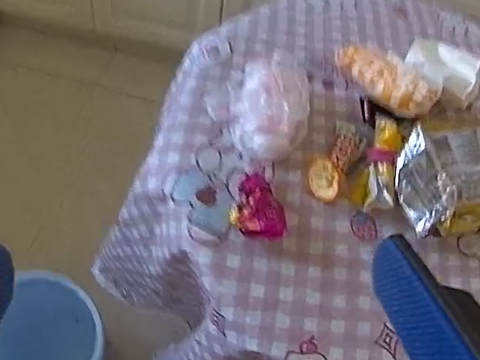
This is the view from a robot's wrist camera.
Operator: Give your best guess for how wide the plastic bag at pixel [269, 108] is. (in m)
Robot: 0.08 metres.
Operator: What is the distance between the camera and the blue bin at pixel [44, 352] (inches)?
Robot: 35 inches.
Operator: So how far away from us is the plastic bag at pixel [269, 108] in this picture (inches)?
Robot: 18 inches.
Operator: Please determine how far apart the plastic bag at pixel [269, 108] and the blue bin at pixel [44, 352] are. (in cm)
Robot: 79 centimetres.
